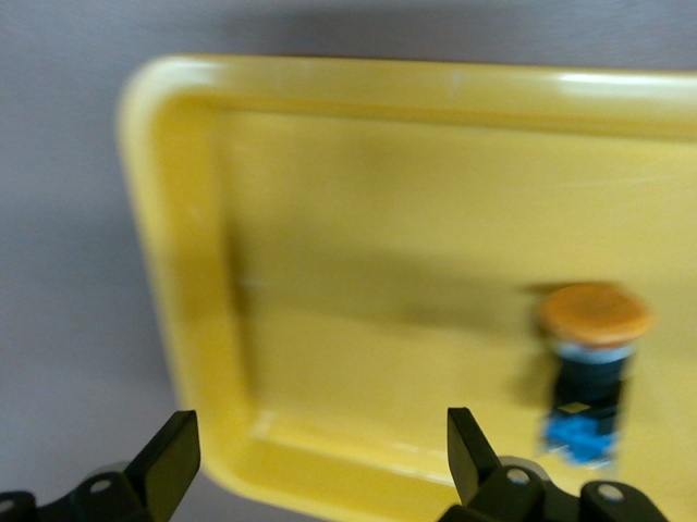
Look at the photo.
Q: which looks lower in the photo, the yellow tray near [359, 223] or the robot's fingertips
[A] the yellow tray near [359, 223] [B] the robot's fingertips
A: [B] the robot's fingertips
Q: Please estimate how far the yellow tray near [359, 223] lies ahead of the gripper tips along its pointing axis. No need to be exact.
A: 4 cm.
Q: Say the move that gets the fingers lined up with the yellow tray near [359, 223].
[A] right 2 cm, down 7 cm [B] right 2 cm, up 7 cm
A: [B] right 2 cm, up 7 cm
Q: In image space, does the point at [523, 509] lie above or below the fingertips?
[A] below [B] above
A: [A] below
